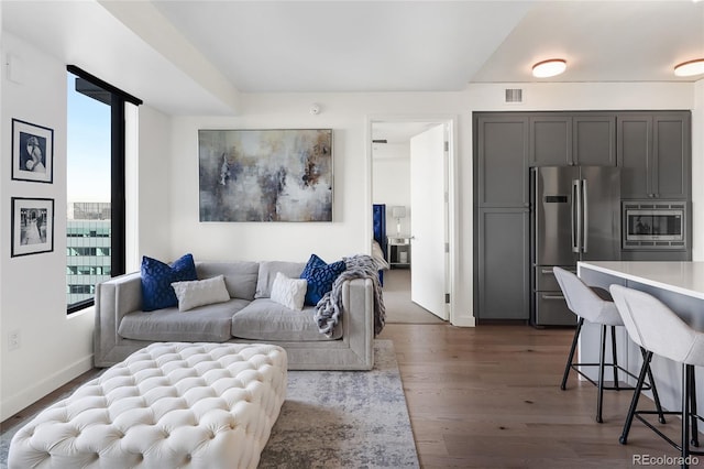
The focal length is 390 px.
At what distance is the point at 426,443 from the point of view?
2.10 m

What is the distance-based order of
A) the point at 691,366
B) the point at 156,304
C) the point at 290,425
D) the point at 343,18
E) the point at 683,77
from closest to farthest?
the point at 691,366, the point at 290,425, the point at 343,18, the point at 156,304, the point at 683,77

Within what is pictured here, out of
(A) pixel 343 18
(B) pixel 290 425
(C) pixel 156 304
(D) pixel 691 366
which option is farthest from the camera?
(C) pixel 156 304

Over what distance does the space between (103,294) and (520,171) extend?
13.7 ft

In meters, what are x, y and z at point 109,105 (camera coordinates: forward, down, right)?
(3.51, -1.17, -2.19)

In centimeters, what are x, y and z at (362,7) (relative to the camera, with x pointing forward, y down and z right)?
(253, -148, 7)

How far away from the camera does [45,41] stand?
243 centimetres

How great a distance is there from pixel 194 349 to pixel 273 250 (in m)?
2.08

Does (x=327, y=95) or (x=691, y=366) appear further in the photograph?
(x=327, y=95)

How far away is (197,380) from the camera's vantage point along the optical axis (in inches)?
72.5

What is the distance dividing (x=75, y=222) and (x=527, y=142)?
4394mm

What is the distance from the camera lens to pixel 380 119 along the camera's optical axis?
4258 millimetres

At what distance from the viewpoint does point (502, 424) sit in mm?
2279

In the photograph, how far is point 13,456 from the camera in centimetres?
141

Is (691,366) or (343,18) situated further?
(343,18)

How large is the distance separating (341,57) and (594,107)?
2923 millimetres

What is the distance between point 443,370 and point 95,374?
2709mm

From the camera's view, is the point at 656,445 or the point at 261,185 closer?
the point at 656,445

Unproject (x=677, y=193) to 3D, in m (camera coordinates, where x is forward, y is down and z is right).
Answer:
(4.30, -0.46, 3.60)

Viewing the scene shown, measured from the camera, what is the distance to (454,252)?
4.28m

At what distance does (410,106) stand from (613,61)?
195 centimetres

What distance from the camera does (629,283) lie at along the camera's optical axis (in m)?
2.56

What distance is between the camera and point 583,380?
114 inches
